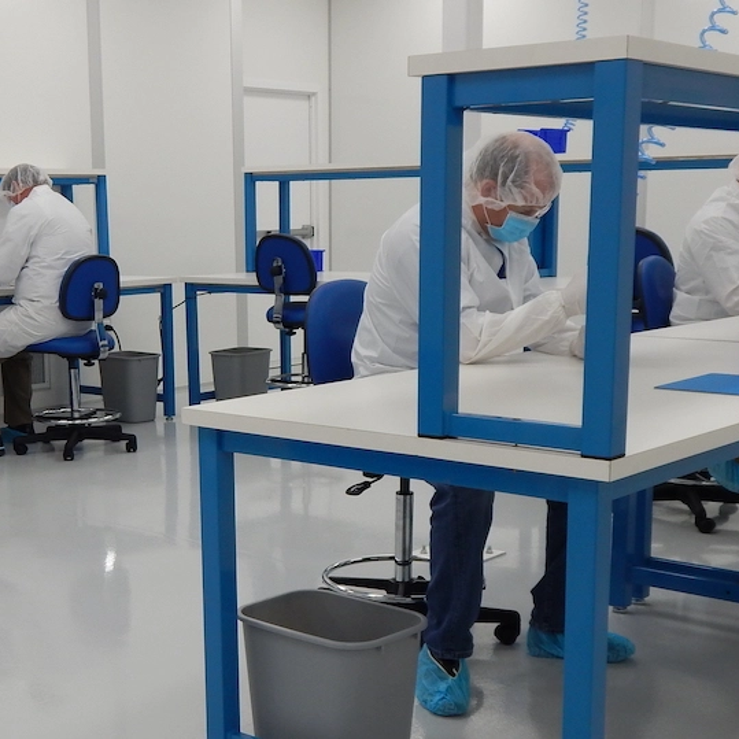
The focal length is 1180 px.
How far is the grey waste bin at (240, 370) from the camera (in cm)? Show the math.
Opposite edges: (212, 373), (269, 373)
Real span: about 28.8 cm
Span in the image = 269 - 212 = 57 px
Depth = focal length * real span / span in the image = 1180 * 28.8 / 57 = 596.2 cm
